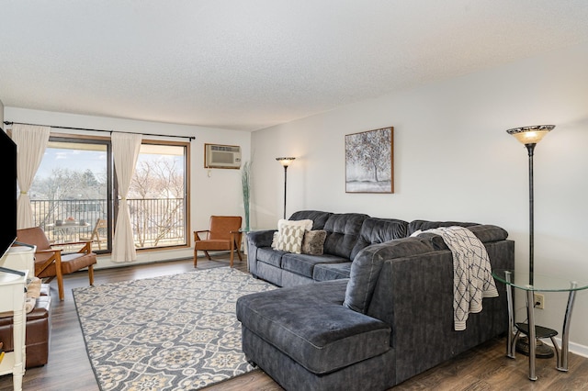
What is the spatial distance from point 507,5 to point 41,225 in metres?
6.23

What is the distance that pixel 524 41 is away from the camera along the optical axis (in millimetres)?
2730

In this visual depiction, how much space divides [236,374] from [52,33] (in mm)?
2788

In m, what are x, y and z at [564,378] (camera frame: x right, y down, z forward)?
(1.84, 1.25, 2.40)

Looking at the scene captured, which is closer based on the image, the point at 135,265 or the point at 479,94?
the point at 479,94

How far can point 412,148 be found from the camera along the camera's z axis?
13.2 feet

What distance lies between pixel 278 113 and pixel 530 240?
12.0ft

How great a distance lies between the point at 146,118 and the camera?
5730 millimetres

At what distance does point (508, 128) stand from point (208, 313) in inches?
133

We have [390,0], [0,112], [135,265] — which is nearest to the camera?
[390,0]

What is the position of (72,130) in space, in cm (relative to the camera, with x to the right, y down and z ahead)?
(-338, -99, 538)

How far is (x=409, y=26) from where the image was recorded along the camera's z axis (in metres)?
2.47

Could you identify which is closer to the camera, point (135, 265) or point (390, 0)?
point (390, 0)

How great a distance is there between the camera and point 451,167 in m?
3.65

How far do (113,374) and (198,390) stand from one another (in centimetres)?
66

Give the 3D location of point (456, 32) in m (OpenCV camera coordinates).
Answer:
(1.18, -1.19, 2.57)

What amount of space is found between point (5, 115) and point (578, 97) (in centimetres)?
661

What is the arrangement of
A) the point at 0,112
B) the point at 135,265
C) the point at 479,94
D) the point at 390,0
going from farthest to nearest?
the point at 135,265
the point at 0,112
the point at 479,94
the point at 390,0

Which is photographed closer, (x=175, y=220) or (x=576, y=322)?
(x=576, y=322)

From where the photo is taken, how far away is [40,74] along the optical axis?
11.6 ft

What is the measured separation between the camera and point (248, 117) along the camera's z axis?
18.4 feet

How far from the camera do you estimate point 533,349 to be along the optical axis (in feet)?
7.73

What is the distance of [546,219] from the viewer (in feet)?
9.75
